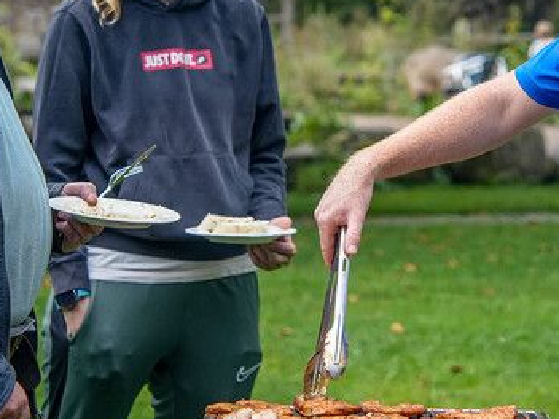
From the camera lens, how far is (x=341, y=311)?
3.21m

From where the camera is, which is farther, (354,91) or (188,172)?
(354,91)

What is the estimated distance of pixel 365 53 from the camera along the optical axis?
22.3m

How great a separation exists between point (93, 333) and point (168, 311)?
9.2 inches

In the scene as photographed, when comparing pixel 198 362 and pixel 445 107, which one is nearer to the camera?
pixel 445 107

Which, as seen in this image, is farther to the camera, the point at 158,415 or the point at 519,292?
the point at 519,292

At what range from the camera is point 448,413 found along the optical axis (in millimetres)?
3514

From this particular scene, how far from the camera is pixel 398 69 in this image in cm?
1986

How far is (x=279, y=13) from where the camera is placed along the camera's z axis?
1434 inches

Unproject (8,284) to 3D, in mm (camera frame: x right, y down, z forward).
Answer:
(-555, 153, 2999)

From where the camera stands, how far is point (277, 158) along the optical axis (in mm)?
4736

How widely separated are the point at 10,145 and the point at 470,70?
20022 millimetres

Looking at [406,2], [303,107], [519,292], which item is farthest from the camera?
[406,2]

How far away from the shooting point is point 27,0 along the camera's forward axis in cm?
3142

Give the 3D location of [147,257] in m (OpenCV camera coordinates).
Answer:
(-0.40, 0.14, 4.37)

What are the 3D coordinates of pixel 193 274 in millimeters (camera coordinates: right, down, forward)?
(-260, 198, 4402)

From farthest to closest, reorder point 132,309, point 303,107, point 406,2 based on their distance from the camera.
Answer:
1. point 406,2
2. point 303,107
3. point 132,309

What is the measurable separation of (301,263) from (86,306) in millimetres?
7277

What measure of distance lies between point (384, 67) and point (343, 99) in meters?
2.29

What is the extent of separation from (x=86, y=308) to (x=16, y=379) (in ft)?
4.59

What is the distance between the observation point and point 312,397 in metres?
3.51

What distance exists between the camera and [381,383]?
25.2 feet

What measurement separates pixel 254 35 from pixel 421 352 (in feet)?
13.6
